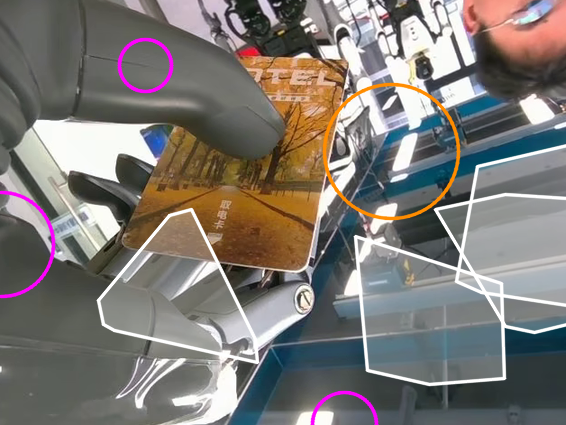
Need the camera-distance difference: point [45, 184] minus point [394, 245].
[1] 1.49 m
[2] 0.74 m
2
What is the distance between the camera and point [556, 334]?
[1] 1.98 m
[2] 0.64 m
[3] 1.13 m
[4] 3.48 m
1
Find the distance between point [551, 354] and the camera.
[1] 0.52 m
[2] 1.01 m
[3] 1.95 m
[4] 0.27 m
3
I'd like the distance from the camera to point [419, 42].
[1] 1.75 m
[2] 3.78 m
2
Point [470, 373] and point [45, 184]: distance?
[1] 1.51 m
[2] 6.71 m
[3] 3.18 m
3
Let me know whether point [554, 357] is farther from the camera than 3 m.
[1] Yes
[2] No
2
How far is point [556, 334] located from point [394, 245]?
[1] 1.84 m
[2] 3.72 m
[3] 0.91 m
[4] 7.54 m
3
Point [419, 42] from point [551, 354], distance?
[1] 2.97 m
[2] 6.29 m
1
